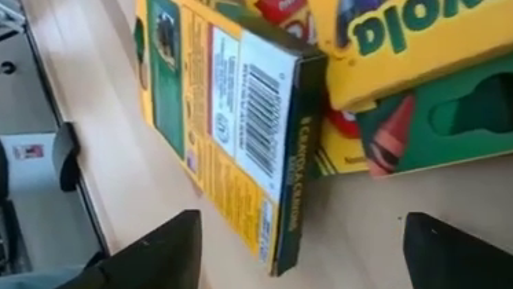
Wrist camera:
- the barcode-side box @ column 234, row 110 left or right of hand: left
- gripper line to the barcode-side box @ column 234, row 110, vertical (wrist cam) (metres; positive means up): +0.019
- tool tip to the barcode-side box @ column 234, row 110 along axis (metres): 0.037
